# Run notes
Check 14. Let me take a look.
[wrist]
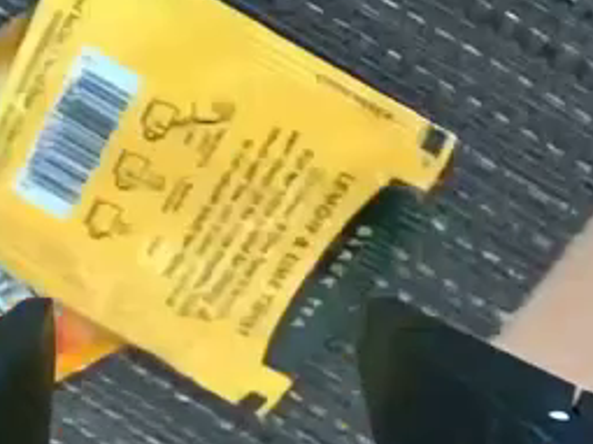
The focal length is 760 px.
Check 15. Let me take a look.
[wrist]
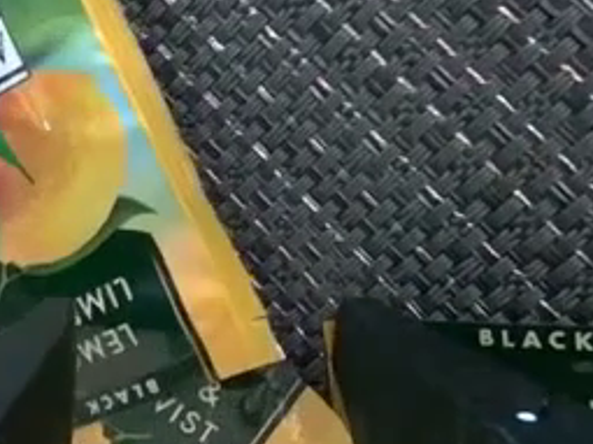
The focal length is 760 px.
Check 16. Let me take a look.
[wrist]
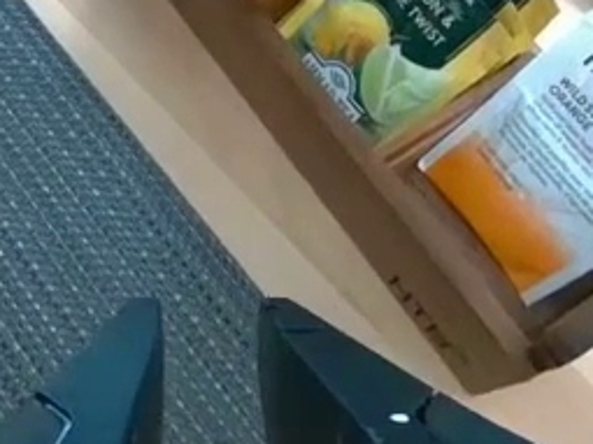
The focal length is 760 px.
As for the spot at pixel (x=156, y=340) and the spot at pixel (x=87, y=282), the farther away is the spot at pixel (x=87, y=282).
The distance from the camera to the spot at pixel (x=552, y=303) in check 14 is 5.7in.
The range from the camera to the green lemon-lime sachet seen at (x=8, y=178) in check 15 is 4.7in.
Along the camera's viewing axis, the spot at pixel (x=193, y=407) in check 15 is 4.6in out.
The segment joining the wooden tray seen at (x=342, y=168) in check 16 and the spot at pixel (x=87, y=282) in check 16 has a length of 4.0in.
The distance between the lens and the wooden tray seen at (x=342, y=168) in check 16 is 10.9in.
